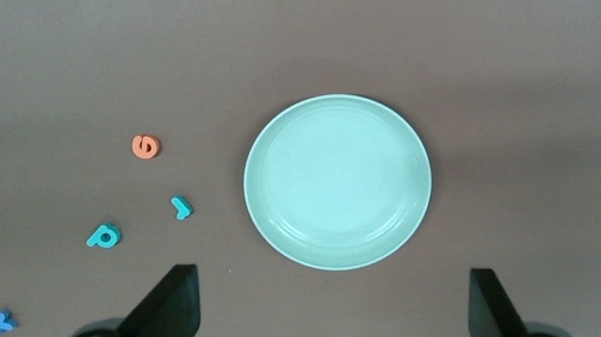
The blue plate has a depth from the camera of 50.9 cm.
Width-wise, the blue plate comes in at 19.6 cm.
